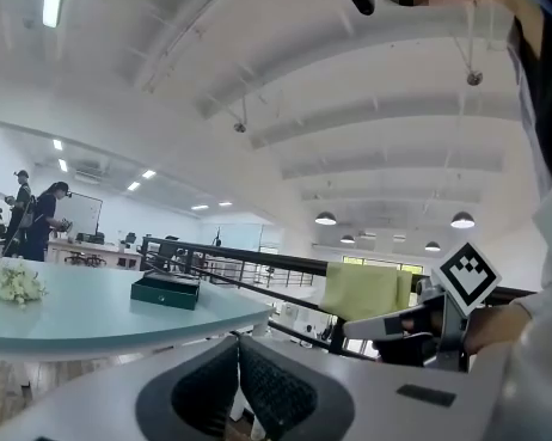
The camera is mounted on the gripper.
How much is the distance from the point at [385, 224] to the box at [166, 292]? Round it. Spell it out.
Seven hundred five centimetres.
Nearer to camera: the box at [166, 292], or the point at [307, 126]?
The box at [166, 292].
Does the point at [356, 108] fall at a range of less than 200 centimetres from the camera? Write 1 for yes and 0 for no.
0
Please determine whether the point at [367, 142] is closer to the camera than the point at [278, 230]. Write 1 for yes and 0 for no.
1
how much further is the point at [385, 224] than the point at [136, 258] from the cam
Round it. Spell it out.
Four hundred thirty-five centimetres.
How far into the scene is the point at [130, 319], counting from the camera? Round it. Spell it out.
Thirty-two centimetres.
